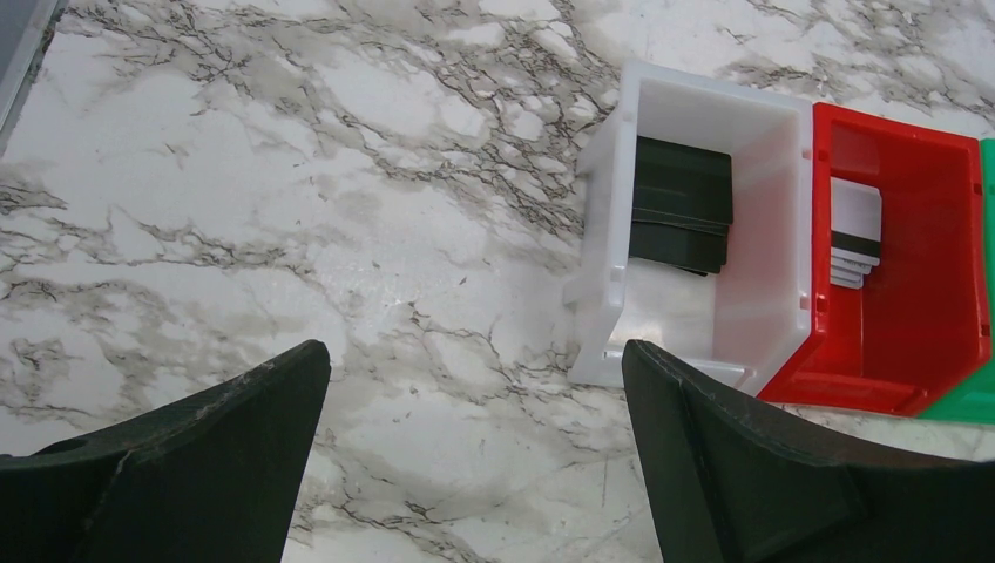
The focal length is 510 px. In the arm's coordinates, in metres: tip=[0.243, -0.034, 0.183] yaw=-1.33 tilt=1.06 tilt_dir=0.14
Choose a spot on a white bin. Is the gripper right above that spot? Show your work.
White bin: pixel (730, 319)
Spot straight below the gripper: (439, 367)
Offset right in the image ≈ 0.189 m
Offset up in the image ≈ 0.031 m
Image right, in the arm's axes = (cos(yaw), sin(yaw)) = (cos(-1.33), sin(-1.33)) = (0.238, -0.971)
Image up, in the arm's axes = (-sin(yaw), cos(yaw)) = (0.971, 0.238)
Move = offset right × image right + offset up × image up = 0.189 × (0.238, -0.971) + 0.031 × (0.971, 0.238) = (0.075, -0.176) m
New position = tip + move = (0.243, -0.034) + (0.075, -0.176) = (0.318, -0.210) m
Length of the move = √(0.075² + (-0.176)²) = 0.191 m
Lined up (within 0.02 m)? 0.191 ≥ 0.02, so no
